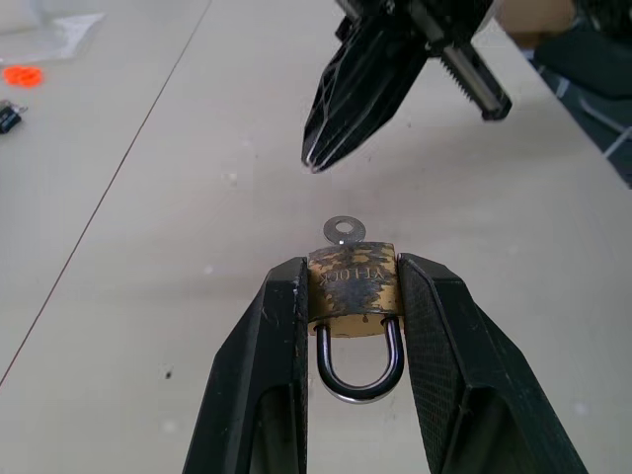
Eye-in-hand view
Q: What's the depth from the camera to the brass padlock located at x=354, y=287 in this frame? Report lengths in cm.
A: Approximately 9.2 centimetres.
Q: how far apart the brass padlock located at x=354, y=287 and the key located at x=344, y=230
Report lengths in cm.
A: Approximately 3.0 centimetres.
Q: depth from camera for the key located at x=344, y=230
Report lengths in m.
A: Approximately 0.119 metres.
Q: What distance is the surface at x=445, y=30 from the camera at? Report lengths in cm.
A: Approximately 14.5 centimetres.
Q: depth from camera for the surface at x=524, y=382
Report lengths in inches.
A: Approximately 2.3 inches.
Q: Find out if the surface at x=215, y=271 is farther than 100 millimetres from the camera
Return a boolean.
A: True
